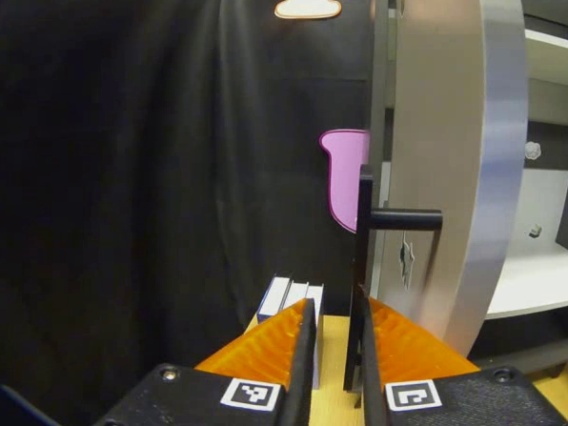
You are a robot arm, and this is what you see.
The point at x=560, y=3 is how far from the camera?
I'd say 25.2 centimeters.

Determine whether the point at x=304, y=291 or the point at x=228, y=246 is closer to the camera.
The point at x=304, y=291 is nearer.

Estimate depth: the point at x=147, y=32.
The camera is 46.7 centimeters from the point at x=147, y=32.

